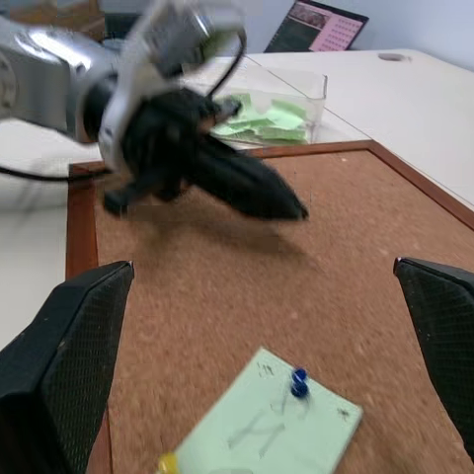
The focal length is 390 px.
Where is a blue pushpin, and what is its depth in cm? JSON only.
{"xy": [298, 381], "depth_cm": 16.0}
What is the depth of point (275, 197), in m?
0.21
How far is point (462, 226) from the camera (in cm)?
27.9
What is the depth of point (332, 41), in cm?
85.2
